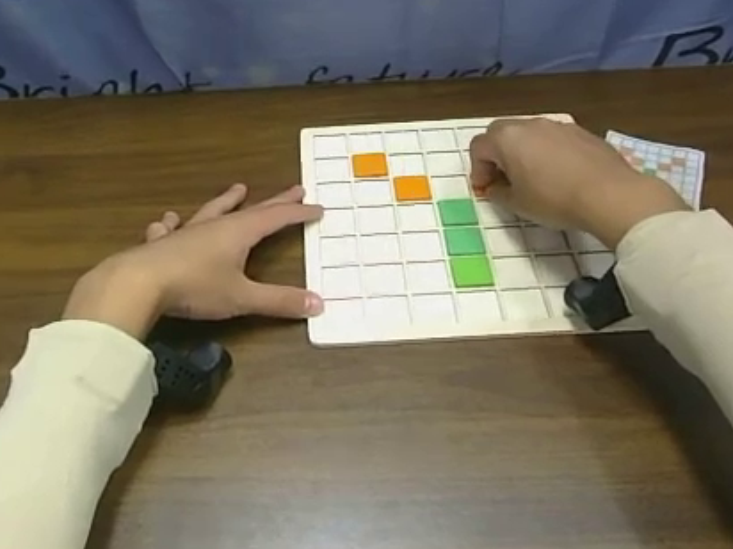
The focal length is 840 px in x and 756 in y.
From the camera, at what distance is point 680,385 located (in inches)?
21.12

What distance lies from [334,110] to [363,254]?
176 millimetres

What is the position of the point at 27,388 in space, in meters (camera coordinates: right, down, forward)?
(-0.173, 0.064, 0.435)

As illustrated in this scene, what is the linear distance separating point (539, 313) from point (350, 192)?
0.552 ft

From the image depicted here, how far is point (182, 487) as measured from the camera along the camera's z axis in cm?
48.5

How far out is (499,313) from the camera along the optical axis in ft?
1.847

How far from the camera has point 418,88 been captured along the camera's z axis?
2.364 feet

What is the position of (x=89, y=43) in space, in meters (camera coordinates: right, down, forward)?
(-0.229, -0.209, 0.653)

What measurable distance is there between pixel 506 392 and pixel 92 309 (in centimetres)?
24.8

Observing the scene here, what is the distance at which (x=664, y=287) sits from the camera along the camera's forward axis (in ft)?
1.468

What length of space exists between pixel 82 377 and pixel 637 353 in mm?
333

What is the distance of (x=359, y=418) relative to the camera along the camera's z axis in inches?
20.16

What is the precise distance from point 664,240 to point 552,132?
125mm

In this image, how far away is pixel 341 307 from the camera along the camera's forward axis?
0.565 metres

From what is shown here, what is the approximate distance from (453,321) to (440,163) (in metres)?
0.152

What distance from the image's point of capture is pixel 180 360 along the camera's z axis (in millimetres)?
496

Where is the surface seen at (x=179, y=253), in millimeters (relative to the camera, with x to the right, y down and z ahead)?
(-113, -13, 503)

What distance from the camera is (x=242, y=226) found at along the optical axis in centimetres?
54.2
